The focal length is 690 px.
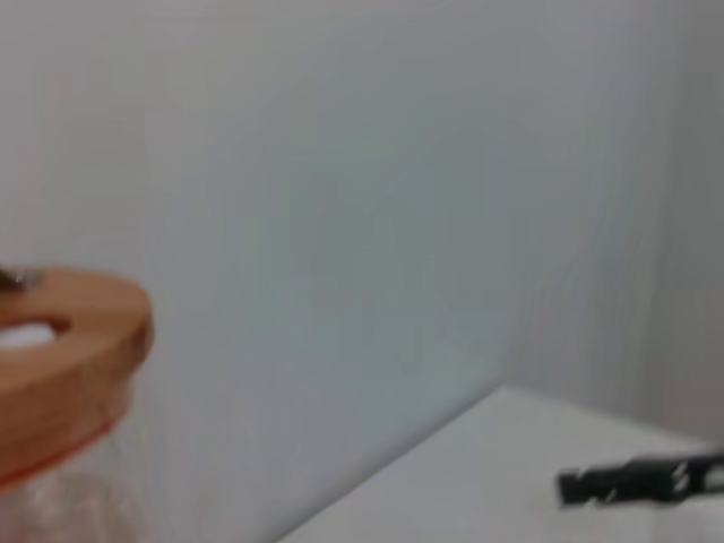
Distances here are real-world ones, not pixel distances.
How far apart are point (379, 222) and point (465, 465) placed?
0.871ft

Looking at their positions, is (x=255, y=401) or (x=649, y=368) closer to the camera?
(x=255, y=401)

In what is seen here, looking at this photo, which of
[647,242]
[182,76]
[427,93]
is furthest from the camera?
[647,242]

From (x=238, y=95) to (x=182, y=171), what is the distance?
0.072m

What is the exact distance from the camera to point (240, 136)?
50.7 centimetres

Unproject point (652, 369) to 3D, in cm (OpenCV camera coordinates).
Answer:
(48.0, 15.2, 112.1)

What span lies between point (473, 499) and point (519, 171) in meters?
0.375

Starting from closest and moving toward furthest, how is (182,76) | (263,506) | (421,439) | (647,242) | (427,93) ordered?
(182,76)
(263,506)
(427,93)
(421,439)
(647,242)

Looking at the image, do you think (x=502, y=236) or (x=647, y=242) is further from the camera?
(x=647, y=242)

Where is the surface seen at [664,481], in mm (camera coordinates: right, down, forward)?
(227, 151, 509)

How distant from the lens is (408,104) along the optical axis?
0.643 m

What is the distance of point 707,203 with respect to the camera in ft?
3.355

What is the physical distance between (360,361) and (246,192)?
8.56 inches

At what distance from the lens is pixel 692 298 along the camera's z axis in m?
1.062

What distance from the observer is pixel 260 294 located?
0.550m

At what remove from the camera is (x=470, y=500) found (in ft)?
2.120

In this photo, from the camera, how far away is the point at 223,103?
0.492 meters

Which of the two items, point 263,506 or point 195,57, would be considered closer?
point 195,57

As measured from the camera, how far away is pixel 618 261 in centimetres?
105.4

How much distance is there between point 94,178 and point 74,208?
2.3 centimetres

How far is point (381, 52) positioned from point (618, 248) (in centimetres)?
59.8

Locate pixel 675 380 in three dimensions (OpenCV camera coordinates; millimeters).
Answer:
(509, 168, 1102)

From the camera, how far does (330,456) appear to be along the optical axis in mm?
647
